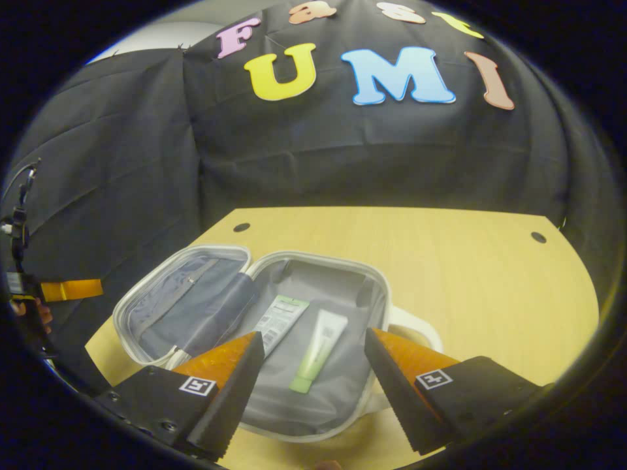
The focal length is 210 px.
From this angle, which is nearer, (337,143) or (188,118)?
(337,143)

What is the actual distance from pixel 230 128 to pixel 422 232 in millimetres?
866

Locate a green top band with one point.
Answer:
(292, 301)

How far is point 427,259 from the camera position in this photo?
1.208 feet

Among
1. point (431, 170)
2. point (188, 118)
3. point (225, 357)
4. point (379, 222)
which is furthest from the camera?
point (188, 118)

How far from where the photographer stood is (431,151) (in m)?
0.549

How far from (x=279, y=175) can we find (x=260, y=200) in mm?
155

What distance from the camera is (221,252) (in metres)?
0.420

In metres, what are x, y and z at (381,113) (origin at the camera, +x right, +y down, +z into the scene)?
(0.223, -0.452, 0.548)

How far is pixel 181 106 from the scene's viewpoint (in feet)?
2.261

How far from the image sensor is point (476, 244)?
0.370m

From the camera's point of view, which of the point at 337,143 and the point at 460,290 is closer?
the point at 460,290

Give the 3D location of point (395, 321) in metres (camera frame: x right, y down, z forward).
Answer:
(0.103, 0.122, 0.225)

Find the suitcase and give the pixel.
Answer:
(153, 290)

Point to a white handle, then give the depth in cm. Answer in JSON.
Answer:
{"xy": [414, 322], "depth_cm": 21.2}

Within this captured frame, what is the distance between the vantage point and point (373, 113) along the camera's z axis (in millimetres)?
558

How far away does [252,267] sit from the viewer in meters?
0.323

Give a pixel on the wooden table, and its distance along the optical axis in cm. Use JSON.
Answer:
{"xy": [479, 287], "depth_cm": 27.0}

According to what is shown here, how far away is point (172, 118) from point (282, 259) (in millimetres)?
978

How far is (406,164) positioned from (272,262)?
1.842 feet

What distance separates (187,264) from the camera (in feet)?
1.386
